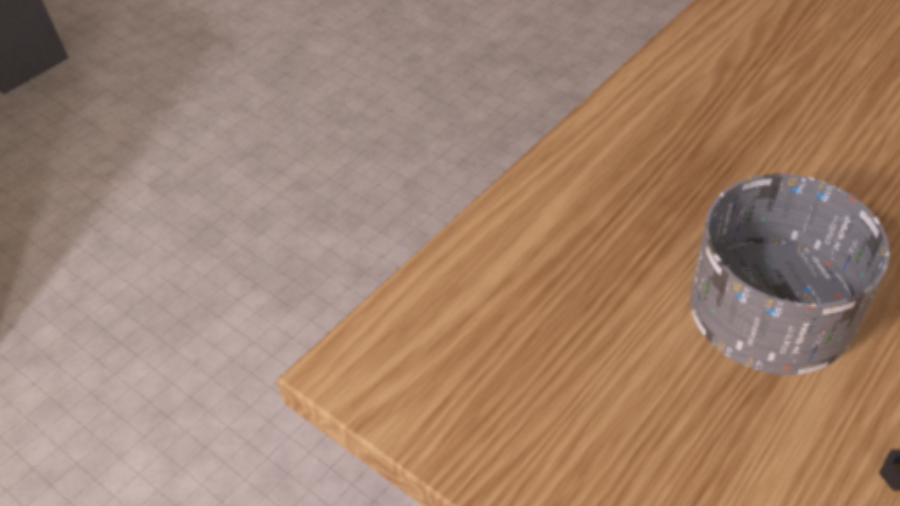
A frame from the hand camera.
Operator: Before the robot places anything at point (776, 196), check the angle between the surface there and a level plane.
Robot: 90°
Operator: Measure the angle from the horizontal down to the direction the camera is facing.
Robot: 48°
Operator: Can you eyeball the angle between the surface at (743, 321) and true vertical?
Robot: 0°
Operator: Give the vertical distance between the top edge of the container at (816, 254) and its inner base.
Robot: 6.0 centimeters
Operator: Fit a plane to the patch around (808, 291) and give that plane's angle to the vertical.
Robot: 90°
